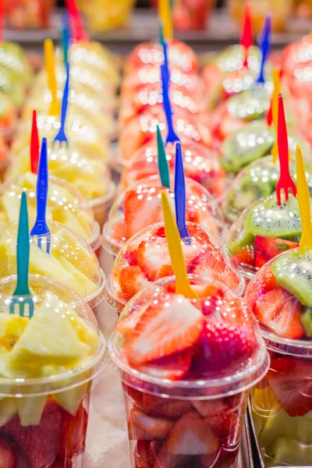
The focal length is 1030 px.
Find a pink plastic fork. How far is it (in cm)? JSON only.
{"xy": [283, 157], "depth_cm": 78.5}
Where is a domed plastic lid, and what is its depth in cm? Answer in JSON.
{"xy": [188, 342], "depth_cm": 61.6}
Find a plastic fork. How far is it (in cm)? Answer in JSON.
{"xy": [22, 265], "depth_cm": 65.2}
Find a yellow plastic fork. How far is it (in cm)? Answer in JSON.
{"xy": [177, 253], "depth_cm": 64.0}
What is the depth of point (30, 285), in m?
0.673
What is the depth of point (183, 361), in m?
0.620
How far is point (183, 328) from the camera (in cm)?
61.9
